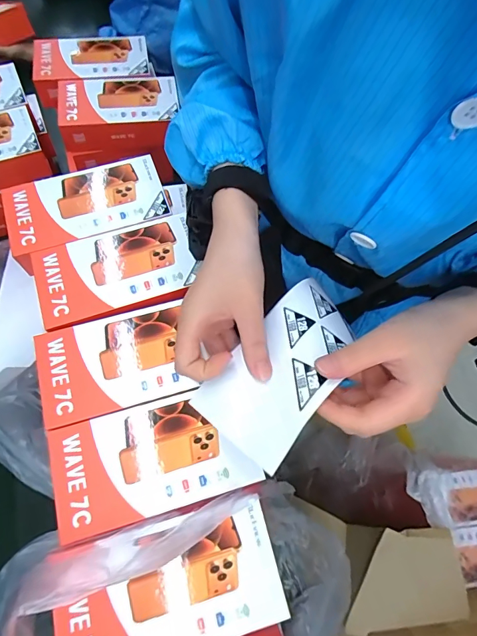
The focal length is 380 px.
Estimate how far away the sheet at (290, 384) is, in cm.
29.2
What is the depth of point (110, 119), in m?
0.573
